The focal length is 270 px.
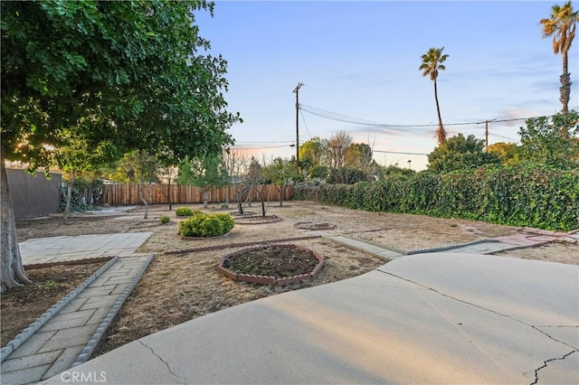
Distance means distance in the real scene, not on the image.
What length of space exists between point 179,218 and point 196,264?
7.53 metres

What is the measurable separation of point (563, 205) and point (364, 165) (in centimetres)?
1451

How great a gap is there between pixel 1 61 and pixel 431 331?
11.5 ft

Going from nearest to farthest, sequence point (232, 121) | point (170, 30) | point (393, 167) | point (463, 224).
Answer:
point (170, 30)
point (232, 121)
point (463, 224)
point (393, 167)

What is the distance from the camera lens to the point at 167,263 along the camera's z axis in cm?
429

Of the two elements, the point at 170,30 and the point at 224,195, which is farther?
the point at 224,195

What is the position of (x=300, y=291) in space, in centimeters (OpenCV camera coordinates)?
(12, 104, 286)

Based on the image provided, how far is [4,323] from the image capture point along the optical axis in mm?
2297

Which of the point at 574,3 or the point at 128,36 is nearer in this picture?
the point at 128,36

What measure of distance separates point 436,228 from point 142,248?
718 cm

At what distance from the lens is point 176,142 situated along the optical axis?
2.97 metres

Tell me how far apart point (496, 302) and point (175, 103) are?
11.3ft

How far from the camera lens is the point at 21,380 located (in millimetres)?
1596

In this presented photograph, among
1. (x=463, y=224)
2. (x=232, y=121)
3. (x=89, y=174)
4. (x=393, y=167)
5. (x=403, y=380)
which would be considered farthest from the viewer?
(x=393, y=167)

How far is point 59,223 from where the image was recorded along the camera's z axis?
893 cm

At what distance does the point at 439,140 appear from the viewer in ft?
60.4

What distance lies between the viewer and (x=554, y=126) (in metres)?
8.38

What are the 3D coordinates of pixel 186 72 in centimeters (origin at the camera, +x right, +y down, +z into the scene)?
(-103, -120, 274)

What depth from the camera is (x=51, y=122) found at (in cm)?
290

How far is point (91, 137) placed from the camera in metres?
3.52

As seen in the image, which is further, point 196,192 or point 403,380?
point 196,192

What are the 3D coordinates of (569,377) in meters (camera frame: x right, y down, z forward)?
(1.54, 1.02, 1.50)

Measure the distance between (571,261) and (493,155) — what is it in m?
10.6
